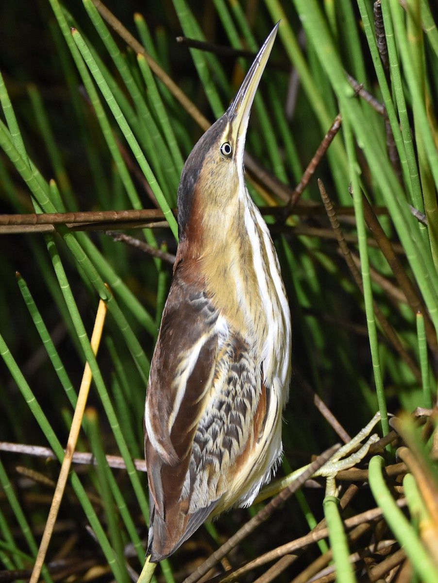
Does the width of the bird exceed 5 centimetres? Reply YES or NO. YES
What is the true 3D distance from the bird at <218, 341> to the vertical green stalk at <366, 278>? Reply in plain English. Close to 11.5 centimetres.
What is the true length of the bird, not its size in pixels? Reply in plain English. Best guess, 30.2 centimetres.
Of the bird and the vertical green stalk at <366, 278>, which one is farther from the camera? Reply in plain English. It would be the bird.
